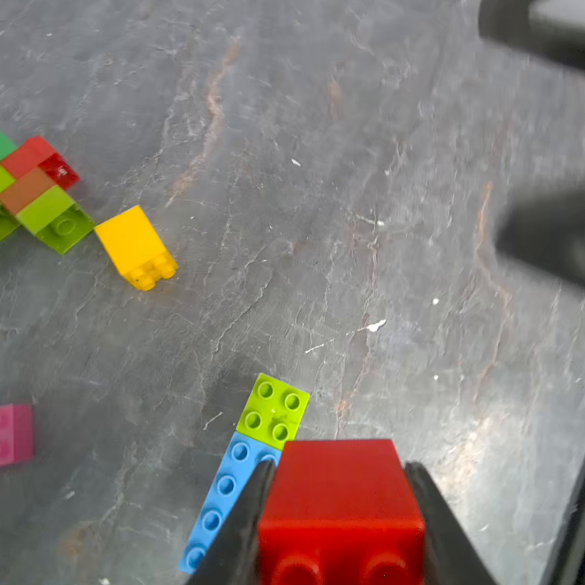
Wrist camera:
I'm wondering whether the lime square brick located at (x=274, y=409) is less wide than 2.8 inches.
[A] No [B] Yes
[B]
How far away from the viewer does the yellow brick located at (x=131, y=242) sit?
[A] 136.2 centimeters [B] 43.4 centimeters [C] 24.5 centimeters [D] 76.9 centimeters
[C]
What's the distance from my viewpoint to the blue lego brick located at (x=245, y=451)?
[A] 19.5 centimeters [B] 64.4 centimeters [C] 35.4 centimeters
[A]
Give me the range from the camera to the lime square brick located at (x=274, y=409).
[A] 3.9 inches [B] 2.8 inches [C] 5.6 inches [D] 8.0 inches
[D]
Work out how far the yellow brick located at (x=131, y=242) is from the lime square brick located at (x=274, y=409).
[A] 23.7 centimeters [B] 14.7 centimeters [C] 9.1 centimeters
[B]
